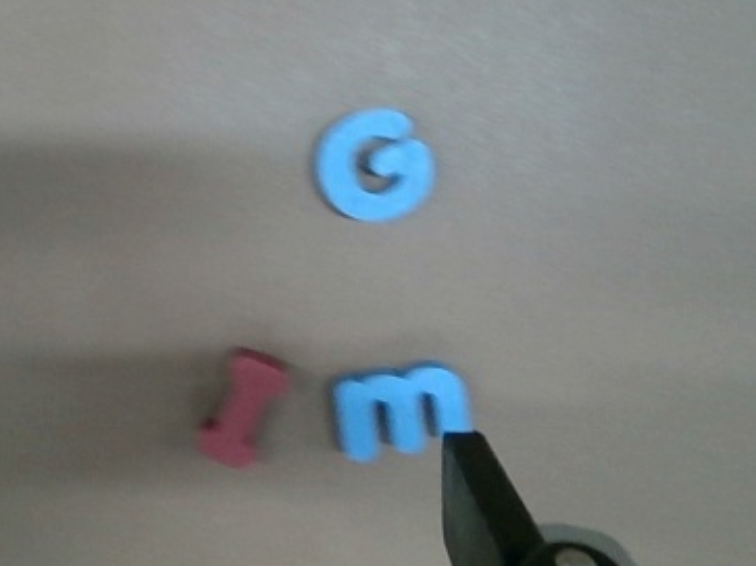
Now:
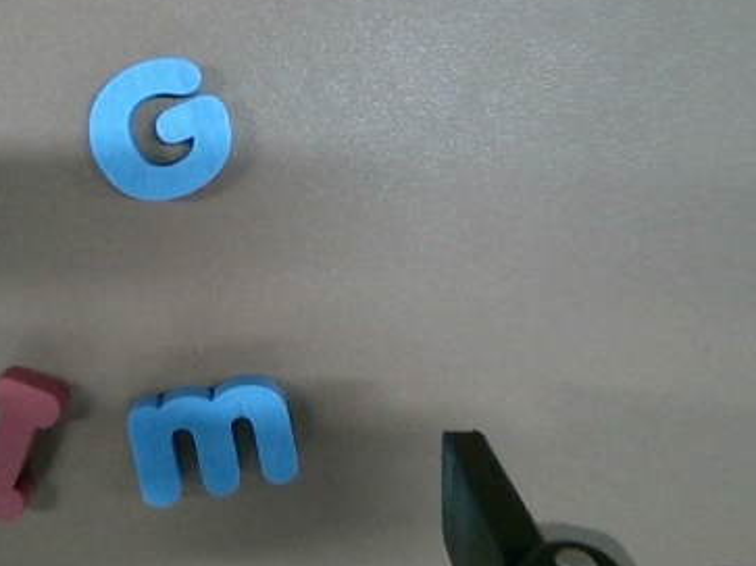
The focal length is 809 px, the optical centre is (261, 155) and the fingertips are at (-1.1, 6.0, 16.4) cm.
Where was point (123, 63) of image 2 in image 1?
[346, 111]
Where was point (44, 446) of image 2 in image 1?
[267, 410]
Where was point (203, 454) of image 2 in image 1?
[395, 421]
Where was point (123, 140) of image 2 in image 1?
[345, 172]
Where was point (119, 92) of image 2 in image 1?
[343, 134]
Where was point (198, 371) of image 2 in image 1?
[394, 355]
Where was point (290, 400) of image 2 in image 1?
[465, 382]
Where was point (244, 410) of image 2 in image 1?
[429, 388]
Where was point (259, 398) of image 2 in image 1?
[441, 379]
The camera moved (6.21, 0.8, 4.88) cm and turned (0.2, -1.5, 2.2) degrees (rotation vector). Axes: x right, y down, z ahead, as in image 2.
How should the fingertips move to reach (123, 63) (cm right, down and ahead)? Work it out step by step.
In image 1: (346, 111)
Lens distortion: small
Corrected for the turn = (346, 111) rotated by (-0.2, 1.5, -2.2) degrees = (366, 110)
Disparity in x = 366 - 123 = 243 px
Pixels from centre = 366 - 261 = 105 px
Depth = (focal length · move right - pixels from centre · move ahead) / disparity = (809 · 6.21 - 105 · 4.88) / 243 = (5023.89 - 512.4) / 243 = 4511.49 / 243 = 18.6 cm
Right of the camera = (x - centre x) · depth / focal length = (123 - 261) · 18.6 / 809 = -3.2 cm
Down from the camera = (y - centre y) · depth / focal length = (63 - 155) · 18.6 / 809 = -2.1 cm
From the fingertips = (right, down, depth) - fingertips = (-3.2, -2.1, 18.6) - (-1.1, 6.0, 16.4) = (-2.1, -8.1, 2.2) cm
Is that point where the fingertips would close? no
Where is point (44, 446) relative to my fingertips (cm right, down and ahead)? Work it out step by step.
In image 1: (267, 410)
Lens distortion: small
Corrected for the turn = (267, 410) rotated by (-0.2, 1.5, -2.2) degrees = (298, 412)
Disparity in x = 298 - 44 = 254 px
Pixels from centre = 298 - 261 = 37 px
Depth = (focal length · move right - pixels from centre · move ahead) / disparity = (809 · 6.21 - 37 · 4.88) / 254 = (5023.89 - 180.56) / 254 = 4843.33 / 254 = 19.1 cm
Right of the camera = (x - centre x) · depth / focal length = (44 - 261) · 19.1 / 809 = -5.1 cm
Down from the camera = (y - centre y) · depth / focal length = (446 - 155) · 19.1 / 809 = 6.9 cm
From the fingertips = (right, down, depth) - fingertips = (-5.1, 6.9, 19.1) - (-1.1, 6.0, 16.4) = (-4.0, 0.9, 2.7) cm
Is that point where the fingertips would close? no
